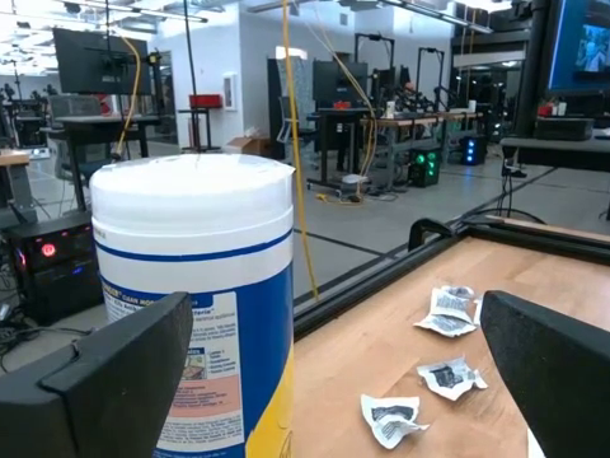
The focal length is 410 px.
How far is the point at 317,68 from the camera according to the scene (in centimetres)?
419.0

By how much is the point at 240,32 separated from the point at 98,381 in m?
6.276

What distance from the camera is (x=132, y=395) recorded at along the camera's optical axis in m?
0.077

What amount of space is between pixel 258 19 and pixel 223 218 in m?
6.398

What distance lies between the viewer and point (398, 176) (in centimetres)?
505.1

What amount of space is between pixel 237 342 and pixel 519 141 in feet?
3.690

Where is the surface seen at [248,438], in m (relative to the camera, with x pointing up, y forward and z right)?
(-0.114, 0.221, -0.031)

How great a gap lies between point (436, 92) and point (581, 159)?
4619mm

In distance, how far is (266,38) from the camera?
5967 millimetres

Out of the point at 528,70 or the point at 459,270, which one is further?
the point at 528,70

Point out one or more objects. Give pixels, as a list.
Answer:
- bottle (196, 299)

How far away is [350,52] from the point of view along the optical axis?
542.5cm

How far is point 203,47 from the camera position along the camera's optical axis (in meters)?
5.839

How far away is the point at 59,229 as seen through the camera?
1969mm

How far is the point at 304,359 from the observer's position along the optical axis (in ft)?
1.323

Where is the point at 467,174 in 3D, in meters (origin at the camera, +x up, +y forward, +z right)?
(0.708, 5.437, 2.121)

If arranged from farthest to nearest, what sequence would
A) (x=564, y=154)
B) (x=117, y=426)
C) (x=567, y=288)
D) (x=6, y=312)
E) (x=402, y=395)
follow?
(x=6, y=312), (x=564, y=154), (x=567, y=288), (x=402, y=395), (x=117, y=426)

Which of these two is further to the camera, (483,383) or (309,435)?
(483,383)
